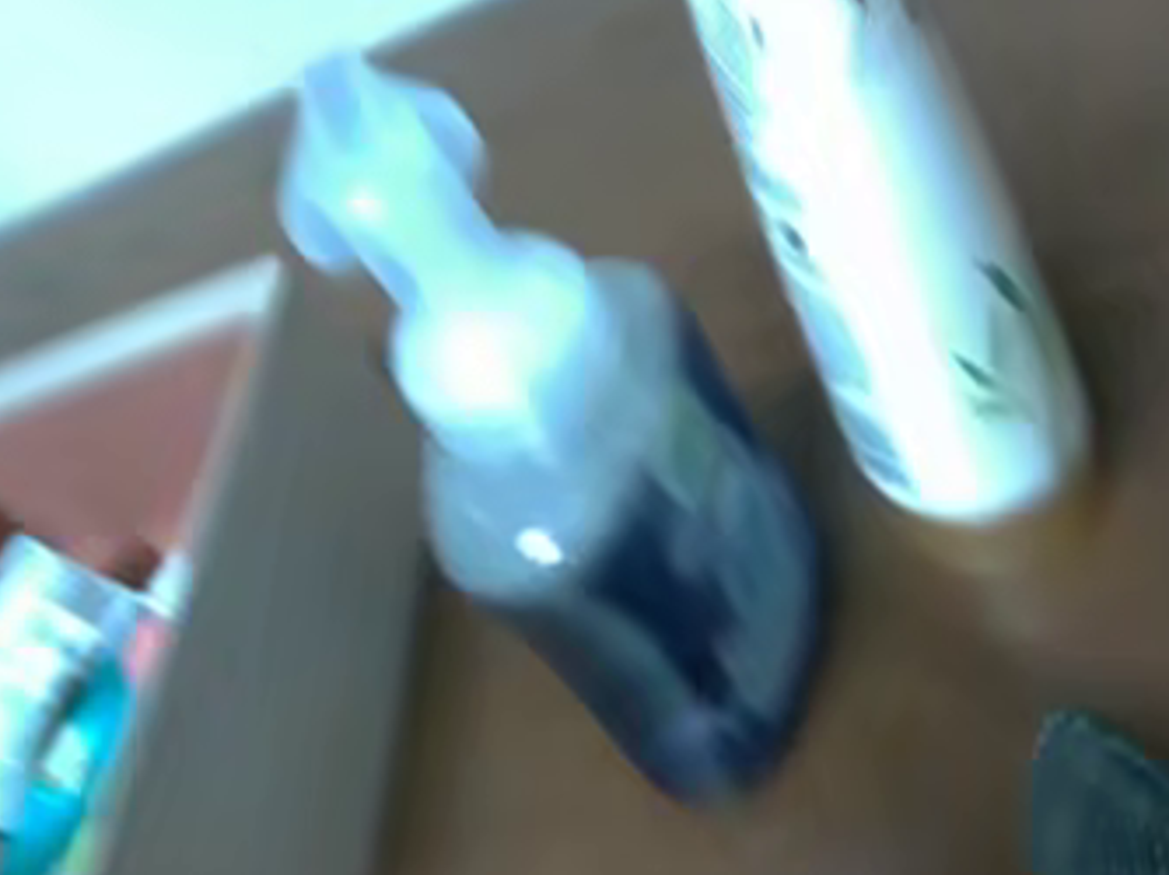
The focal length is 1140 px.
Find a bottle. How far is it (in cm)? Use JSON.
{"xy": [617, 519], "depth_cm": 20.5}
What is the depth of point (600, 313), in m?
0.203
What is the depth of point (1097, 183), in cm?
31.0
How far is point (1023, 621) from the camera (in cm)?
24.4
